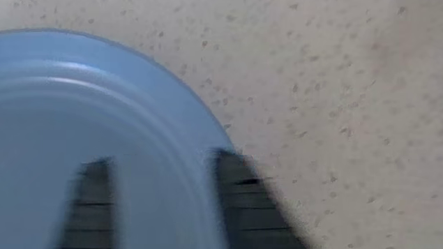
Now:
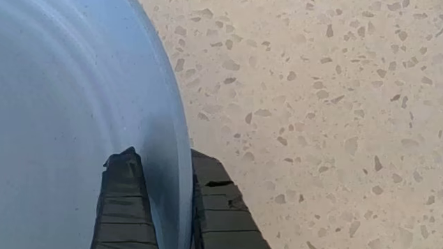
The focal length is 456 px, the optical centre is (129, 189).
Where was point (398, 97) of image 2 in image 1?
[344, 129]
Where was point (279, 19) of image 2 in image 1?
[258, 81]
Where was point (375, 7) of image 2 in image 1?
[326, 68]
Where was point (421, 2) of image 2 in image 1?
[359, 62]
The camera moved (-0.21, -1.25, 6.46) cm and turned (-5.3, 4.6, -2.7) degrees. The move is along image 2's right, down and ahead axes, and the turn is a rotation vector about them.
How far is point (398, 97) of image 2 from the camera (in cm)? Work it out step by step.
Same point in image 1: (344, 129)
Lens distortion: small
With the camera's turn undone = (344, 129) rotated by (5.3, -4.6, 2.7) degrees = (307, 97)
Shift in x = 307 - 398 = -91 px
Pixels from centre = 307 - 129 = 178 px
Depth = (focal length * move right - pixels from centre * move ahead) / shift = (456 * (-0.21) - 178 * 6.46) / (-91) = (-95.76 - 1149.88) / (-91) = -1245.64 / (-91) = 13.7 cm
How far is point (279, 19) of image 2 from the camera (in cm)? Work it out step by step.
Same point in image 1: (258, 81)
Lens distortion: small
With the camera's turn undone = (258, 81) rotated by (5.3, -4.6, 2.7) degrees = (228, 43)
Shift in x = 228 - 279 = -51 px
Pixels from centre = 228 - 129 = 99 px
Depth = (focal length * move right - pixels from centre * move ahead) / shift = (456 * (-0.21) - 99 * 6.46) / (-51) = (-95.76 - 639.54) / (-51) = -735.3 / (-51) = 14.4 cm
